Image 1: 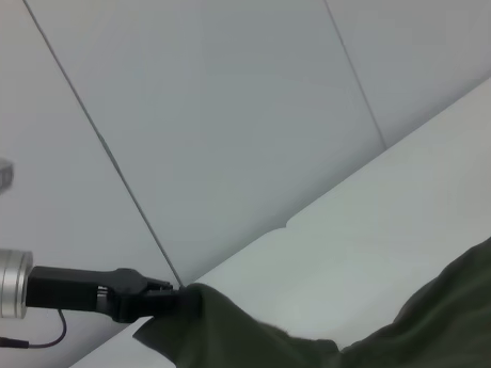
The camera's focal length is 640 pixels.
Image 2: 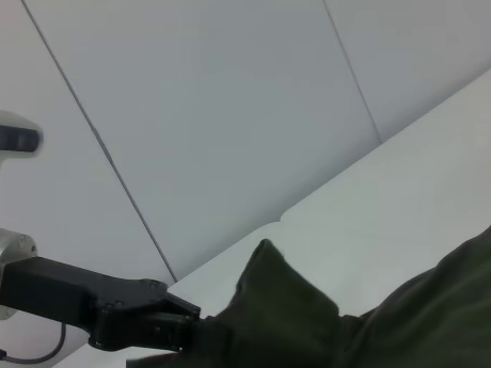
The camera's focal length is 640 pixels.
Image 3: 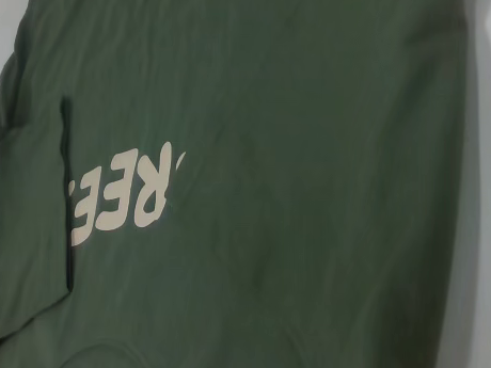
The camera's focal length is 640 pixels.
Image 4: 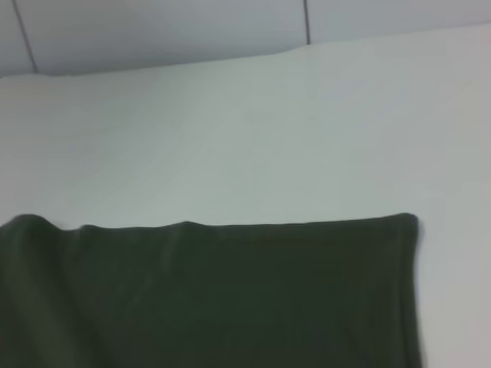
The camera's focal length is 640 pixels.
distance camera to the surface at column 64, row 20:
35.7 inches
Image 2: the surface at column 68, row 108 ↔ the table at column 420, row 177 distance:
17.0 inches
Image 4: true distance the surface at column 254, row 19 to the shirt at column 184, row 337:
22.2 inches
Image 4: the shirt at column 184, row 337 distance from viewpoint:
15.4 inches
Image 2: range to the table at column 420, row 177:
31.5 inches
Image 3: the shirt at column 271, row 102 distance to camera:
12.5 inches
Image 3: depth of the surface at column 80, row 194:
17.7 inches
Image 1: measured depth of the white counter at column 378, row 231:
28.9 inches
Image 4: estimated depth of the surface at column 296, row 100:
28.3 inches
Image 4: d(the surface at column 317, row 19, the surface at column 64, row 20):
13.8 inches
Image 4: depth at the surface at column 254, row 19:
33.8 inches
